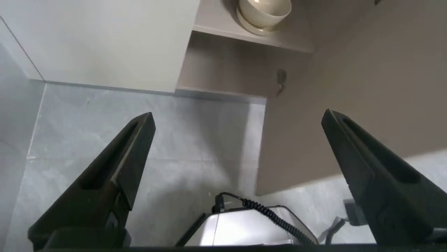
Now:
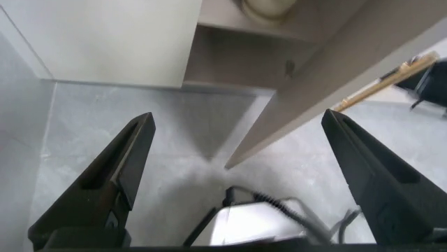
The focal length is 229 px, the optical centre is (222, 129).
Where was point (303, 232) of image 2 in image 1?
[291, 240]
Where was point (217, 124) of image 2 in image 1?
[209, 130]
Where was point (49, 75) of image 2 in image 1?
[39, 75]
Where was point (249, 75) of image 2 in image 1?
[242, 82]
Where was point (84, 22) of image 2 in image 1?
[78, 24]
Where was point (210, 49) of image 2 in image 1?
[204, 55]
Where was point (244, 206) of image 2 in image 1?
[234, 213]
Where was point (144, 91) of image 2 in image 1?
[137, 95]
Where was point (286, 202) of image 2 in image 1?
[274, 210]
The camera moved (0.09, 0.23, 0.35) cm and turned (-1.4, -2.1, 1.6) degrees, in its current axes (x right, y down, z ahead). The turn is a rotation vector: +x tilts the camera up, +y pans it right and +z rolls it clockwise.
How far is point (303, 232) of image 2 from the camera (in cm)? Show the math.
In image 1: (291, 240)
Lens distortion: small
With the camera's turn undone = (291, 240) rotated by (1.4, 2.1, -1.6) degrees = (302, 232)
Disparity in x = 302 - 303 = -1 px, too small to triangulate
Estimated depth: about 61.8 cm
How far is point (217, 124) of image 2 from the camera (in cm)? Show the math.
In image 1: (209, 130)
Lens distortion: small
With the camera's turn undone = (209, 130) rotated by (1.4, 2.1, -1.6) degrees = (217, 125)
Disparity in y = 125 - 124 = 1 px, too small to triangulate
Estimated depth: about 91.4 cm
